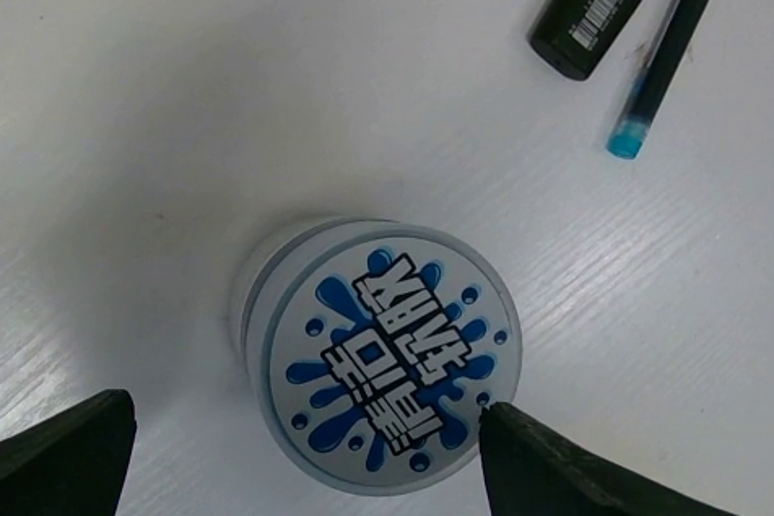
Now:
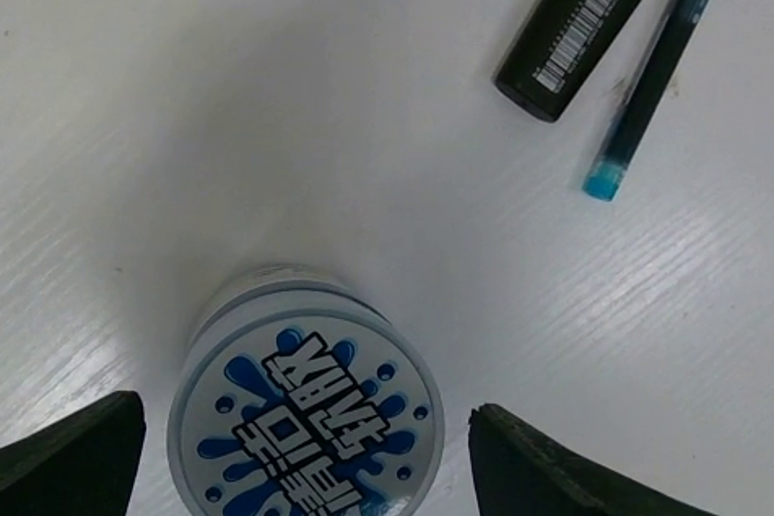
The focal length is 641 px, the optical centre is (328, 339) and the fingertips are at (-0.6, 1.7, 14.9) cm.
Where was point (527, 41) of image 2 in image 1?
out of view
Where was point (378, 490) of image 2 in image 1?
[458, 417]
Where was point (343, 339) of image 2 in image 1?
[431, 261]
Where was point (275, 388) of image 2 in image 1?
[364, 310]
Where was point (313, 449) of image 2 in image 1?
[397, 374]
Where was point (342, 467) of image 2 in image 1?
[425, 393]
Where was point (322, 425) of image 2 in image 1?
[408, 349]
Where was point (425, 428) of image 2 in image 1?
[504, 353]
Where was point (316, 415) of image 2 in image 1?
[402, 339]
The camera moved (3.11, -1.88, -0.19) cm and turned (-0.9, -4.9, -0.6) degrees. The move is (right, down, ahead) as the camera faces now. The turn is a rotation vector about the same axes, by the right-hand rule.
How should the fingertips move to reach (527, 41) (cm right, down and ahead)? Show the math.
Match in image 1: out of view, so can't triangulate
Depth by eye ≈ 19.2 cm
Right of the camera = (x - centre x) * depth / focal length = (527 - 328) * 19.2 / 641 = 6.0 cm
Down from the camera = (y - centre y) * depth / focal length = (41 - 339) * 19.2 / 641 = -8.9 cm
Offset = (right, down, depth) - fingertips = (6.0, -8.9, 19.2) - (-0.6, 1.7, 14.9) = (6.6, -10.6, 4.3) cm
Would the fingertips close on that exact spot? no
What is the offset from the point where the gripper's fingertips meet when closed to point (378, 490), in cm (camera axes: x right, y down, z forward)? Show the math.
Match in image 1: (458, 417)
Lens distortion: small
Without the rotation = (458, 417) rotated by (0.9, 4.9, 0.6) degrees = (515, 410)
Parallax in x = 515 - 378 = 137 px
Pixels from centre = 515 - 328 = 187 px
Depth = (focal length * move right - pixels from centre * move ahead) / parallax = (641 * 3.11 - 187 * (-0.19)) / 137 = (1993.51 - (-35.53)) / 137 = 2029.04 / 137 = 14.8 cm
Right of the camera = (x - centre x) * depth / focal length = (378 - 328) * 14.8 / 641 = 1.2 cm
Down from the camera = (y - centre y) * depth / focal length = (490 - 339) * 14.8 / 641 = 3.5 cm
Offset = (right, down, depth) - fingertips = (1.2, 3.5, 14.8) - (-0.6, 1.7, 14.9) = (1.8, 1.8, -0.1) cm
Would the fingertips close on that exact spot? maybe
